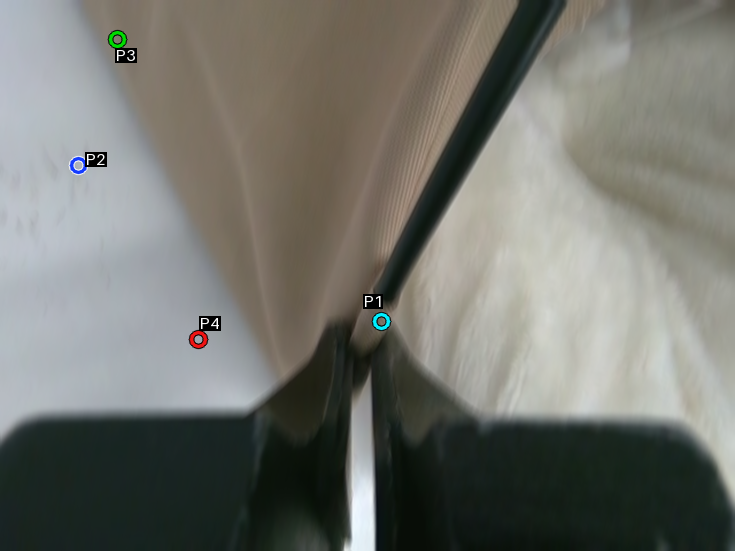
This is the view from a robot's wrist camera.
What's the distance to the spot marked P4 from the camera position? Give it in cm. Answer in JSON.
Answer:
{"estimate_cm": 27.8}
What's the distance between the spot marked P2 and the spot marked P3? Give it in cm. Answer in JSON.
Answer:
{"estimate_cm": 7.7}
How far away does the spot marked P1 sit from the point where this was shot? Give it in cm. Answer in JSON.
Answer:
{"estimate_cm": 11.4}
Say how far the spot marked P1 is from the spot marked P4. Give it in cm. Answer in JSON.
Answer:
{"estimate_cm": 19.9}
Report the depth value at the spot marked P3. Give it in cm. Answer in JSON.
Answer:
{"estimate_cm": 25.7}
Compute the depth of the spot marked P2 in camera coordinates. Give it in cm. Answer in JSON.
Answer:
{"estimate_cm": 26.8}
